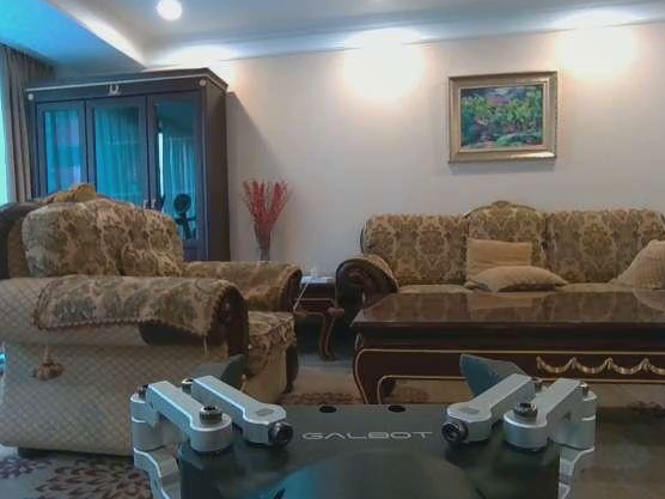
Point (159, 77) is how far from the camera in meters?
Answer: 3.59 meters
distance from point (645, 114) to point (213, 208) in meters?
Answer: 3.31 meters
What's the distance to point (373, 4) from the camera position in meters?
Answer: 3.60 meters
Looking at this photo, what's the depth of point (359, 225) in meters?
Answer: 3.84 meters
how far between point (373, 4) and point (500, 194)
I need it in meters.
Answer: 1.74 meters
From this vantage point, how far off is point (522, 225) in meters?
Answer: 3.38 meters
